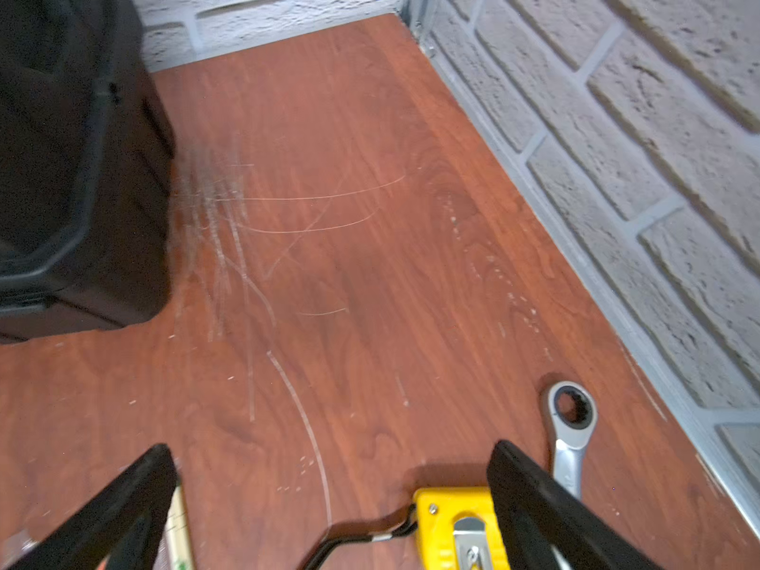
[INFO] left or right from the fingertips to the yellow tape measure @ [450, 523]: right
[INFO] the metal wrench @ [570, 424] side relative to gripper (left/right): right
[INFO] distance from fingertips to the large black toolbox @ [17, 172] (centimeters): 16.4
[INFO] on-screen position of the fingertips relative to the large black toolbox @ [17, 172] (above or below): below
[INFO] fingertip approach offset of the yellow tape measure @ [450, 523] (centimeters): 4.1
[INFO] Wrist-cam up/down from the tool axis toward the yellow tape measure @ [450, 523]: down
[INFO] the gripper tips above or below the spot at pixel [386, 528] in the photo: above
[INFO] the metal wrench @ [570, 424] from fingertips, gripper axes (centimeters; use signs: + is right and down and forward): 15.5, 8.8, 9.1
